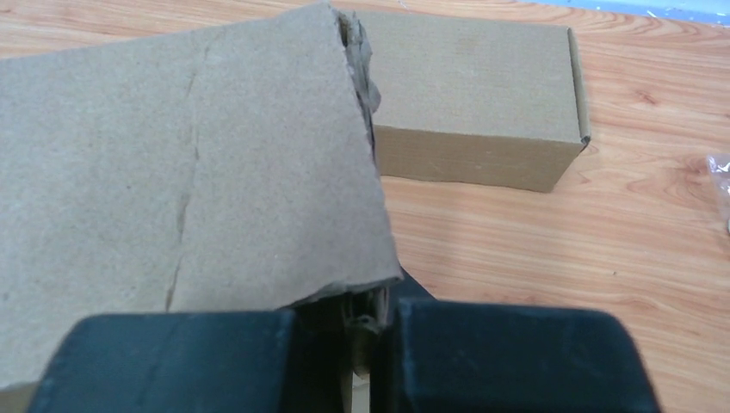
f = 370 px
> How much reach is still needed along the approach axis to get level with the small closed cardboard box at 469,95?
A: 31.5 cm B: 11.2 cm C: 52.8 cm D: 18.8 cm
B
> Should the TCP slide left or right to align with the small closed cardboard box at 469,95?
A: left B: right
B
